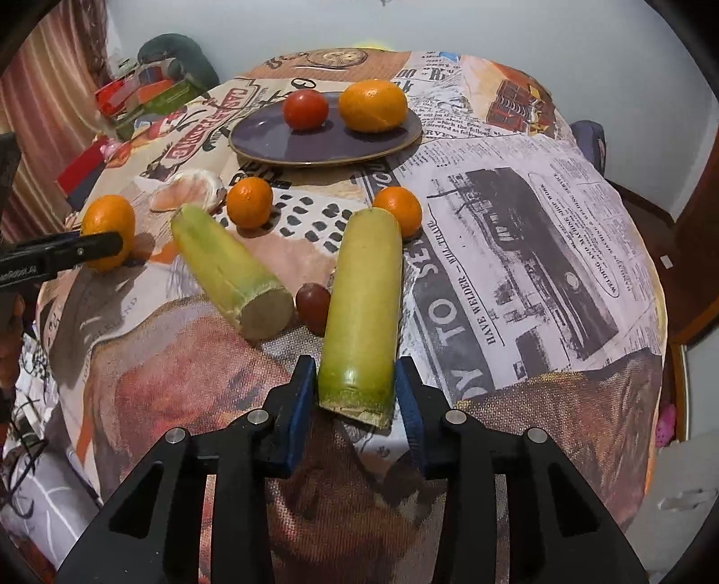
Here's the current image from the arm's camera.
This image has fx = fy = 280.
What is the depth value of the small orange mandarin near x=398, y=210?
Approximately 15.9 cm.

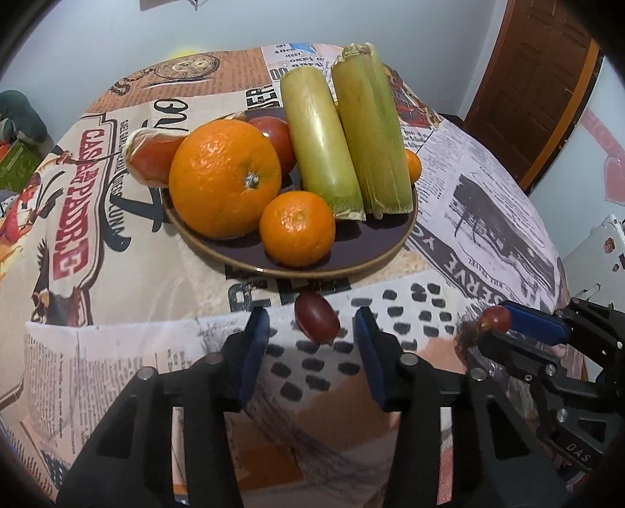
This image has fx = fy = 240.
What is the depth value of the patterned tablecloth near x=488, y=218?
Approximately 19.5 cm.

